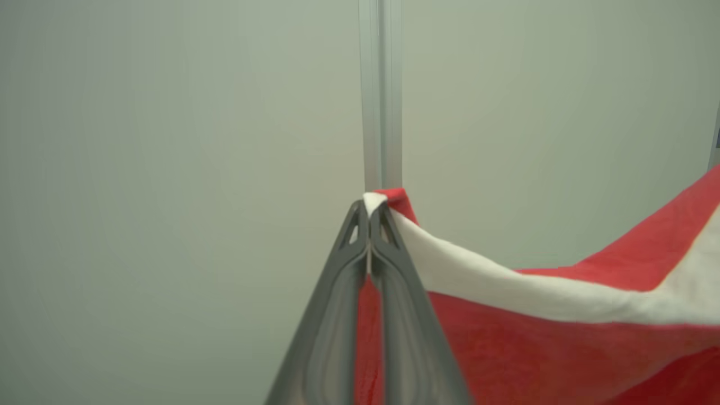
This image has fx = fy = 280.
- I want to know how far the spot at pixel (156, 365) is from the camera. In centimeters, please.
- 42.5cm
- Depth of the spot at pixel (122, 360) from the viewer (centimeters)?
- 41.0cm
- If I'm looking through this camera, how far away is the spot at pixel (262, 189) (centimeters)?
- 42.2cm
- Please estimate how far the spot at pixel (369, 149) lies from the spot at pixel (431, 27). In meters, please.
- 0.231m
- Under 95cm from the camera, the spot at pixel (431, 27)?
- Yep
